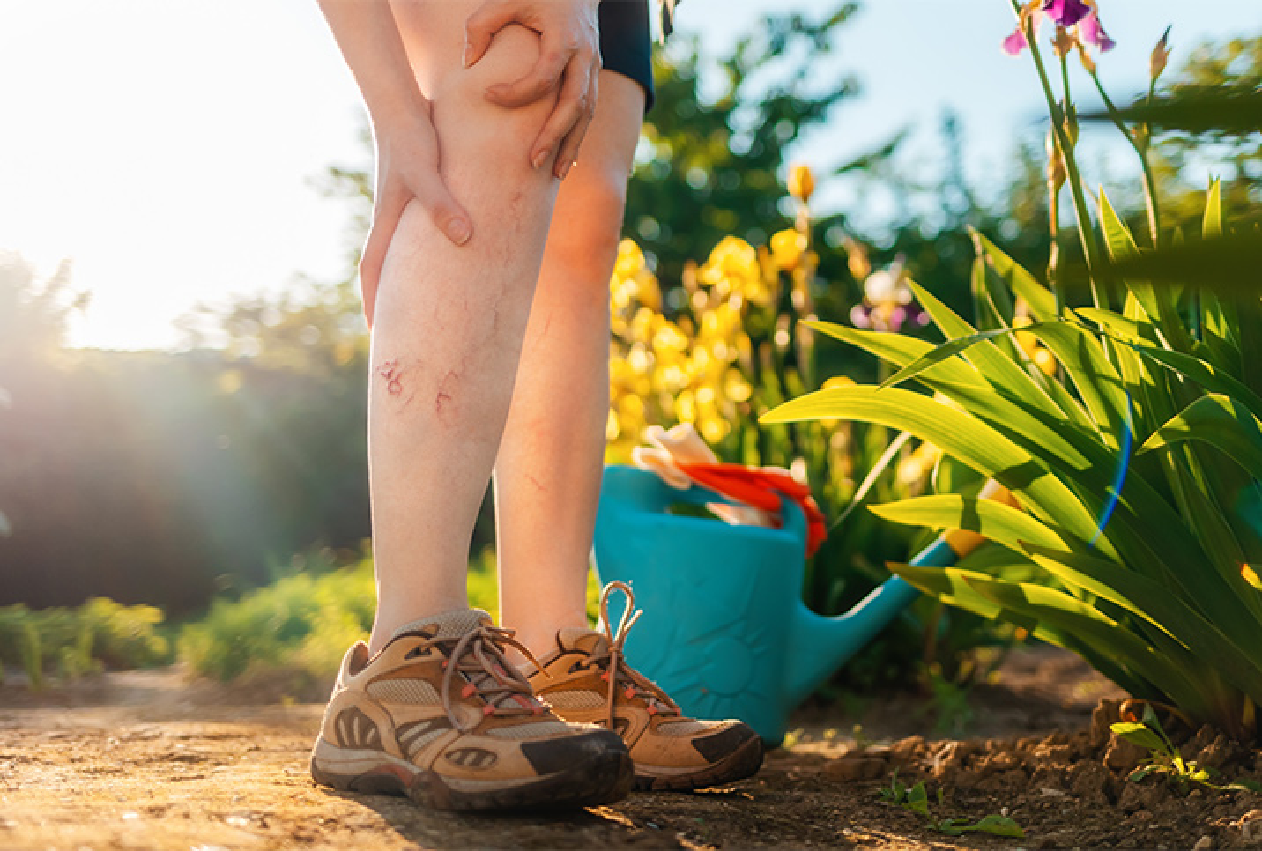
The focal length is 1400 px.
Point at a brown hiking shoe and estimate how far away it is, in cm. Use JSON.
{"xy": [459, 726], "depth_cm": 111.0}
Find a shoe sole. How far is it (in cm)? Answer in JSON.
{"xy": [445, 797], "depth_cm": 107.5}
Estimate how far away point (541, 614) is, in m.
1.344
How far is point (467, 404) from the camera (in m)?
1.154
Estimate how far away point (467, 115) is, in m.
1.186
